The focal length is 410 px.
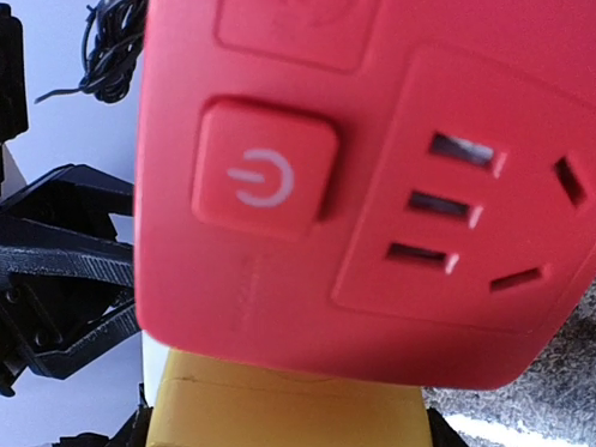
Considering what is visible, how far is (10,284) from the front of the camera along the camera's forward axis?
11.7 cm

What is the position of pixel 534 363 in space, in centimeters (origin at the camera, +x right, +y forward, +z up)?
(8.9, 13.2, -5.3)

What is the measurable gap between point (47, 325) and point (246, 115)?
139 mm

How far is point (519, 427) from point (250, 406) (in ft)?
0.395

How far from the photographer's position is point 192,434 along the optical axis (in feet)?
0.222

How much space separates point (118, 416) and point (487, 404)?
63.6 centimetres

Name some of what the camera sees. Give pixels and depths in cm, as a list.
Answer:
- red plug (403, 152): 4.1 cm
- yellow plug (289, 440): 7.0 cm

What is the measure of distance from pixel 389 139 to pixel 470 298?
0.024 meters

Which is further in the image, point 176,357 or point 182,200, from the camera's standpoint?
point 176,357

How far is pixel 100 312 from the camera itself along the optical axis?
14.9 centimetres

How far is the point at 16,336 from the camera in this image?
0.421ft

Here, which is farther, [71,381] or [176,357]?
[71,381]

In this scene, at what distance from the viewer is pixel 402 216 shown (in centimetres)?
4.4

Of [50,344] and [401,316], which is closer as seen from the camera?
[401,316]

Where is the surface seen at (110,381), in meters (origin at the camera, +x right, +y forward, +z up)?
(-0.305, 0.590, -0.258)

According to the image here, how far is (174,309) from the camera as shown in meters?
0.054

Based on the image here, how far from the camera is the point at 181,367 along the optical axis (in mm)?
81

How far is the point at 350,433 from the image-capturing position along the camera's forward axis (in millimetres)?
72
